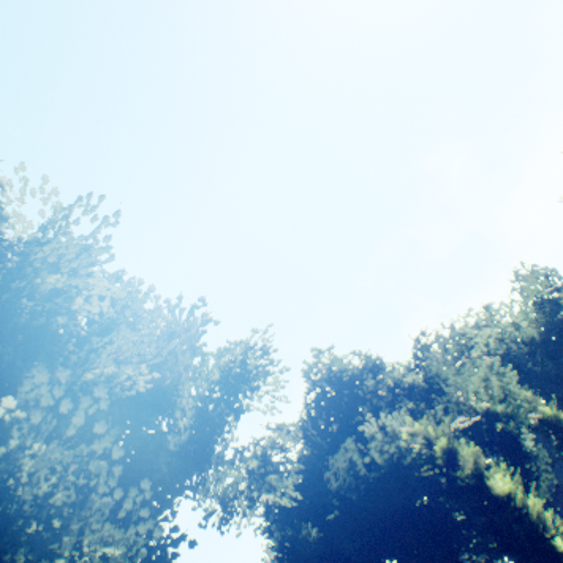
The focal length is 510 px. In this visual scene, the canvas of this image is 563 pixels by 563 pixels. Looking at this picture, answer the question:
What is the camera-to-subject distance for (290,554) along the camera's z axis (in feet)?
146

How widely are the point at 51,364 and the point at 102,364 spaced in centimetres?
262

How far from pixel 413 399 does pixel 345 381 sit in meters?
6.62

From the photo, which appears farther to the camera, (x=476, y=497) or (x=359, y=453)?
(x=359, y=453)

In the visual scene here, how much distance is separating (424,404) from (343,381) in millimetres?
8222

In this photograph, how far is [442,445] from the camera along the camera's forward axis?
127 feet

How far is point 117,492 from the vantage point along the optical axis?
17264 mm

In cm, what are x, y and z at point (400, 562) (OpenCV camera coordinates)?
(874, 2173, 4405)

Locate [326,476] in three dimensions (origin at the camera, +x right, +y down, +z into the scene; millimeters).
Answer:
(3391, 16933, 47670)

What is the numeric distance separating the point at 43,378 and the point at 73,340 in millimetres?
8232

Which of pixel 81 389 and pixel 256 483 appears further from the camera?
pixel 256 483

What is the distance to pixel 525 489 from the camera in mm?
49112

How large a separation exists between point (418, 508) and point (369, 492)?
374 cm

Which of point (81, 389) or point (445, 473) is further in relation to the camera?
point (445, 473)

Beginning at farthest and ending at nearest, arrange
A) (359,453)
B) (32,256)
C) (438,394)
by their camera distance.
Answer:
(438,394)
(359,453)
(32,256)

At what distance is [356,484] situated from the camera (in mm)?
44731

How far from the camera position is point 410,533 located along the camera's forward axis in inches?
1762

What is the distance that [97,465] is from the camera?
15.8m

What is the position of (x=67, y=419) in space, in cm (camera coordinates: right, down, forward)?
(-1007, 636, 2283)

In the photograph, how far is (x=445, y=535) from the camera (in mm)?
43999

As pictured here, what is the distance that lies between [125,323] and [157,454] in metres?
7.62

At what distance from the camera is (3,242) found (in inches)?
942

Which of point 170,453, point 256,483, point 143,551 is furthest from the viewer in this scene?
point 256,483
